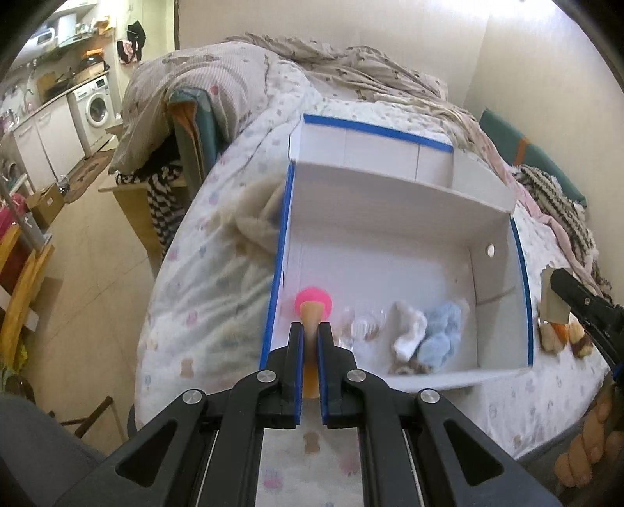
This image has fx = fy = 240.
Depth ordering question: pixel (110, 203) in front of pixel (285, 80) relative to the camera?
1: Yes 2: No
2
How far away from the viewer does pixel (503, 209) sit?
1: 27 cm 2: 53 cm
1
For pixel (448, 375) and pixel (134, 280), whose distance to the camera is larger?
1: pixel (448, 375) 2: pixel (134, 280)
2
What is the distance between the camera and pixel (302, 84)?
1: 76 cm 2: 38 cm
1
